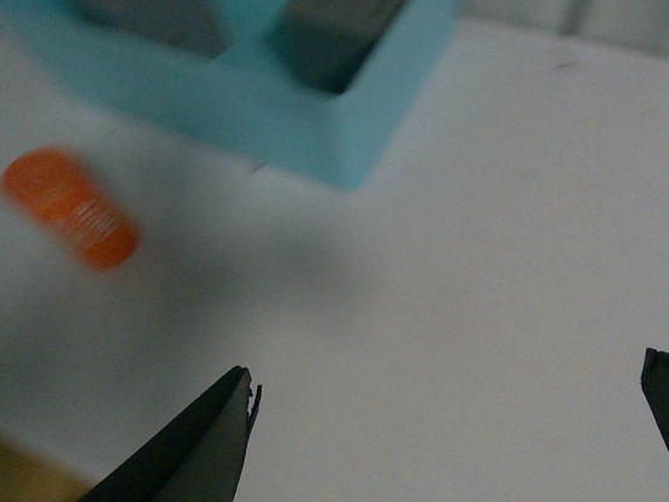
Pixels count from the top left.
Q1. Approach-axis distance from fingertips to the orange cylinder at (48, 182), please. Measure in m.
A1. 0.206 m

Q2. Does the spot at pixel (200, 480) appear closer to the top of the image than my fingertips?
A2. no

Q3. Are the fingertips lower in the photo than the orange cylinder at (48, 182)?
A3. yes

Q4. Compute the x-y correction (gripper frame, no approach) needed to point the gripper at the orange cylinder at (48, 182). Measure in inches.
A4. left 8.6 in and down 1.5 in

